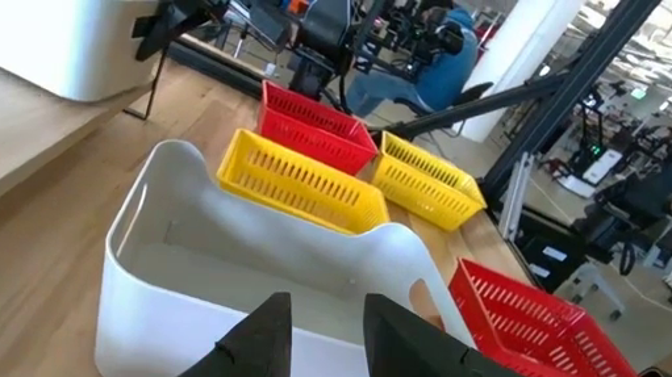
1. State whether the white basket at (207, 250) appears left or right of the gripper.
left
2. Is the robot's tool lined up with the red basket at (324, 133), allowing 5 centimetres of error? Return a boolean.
true
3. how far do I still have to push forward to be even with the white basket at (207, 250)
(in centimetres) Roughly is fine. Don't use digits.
twenty-one centimetres
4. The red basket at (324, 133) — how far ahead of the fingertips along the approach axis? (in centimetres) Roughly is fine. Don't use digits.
forty-two centimetres
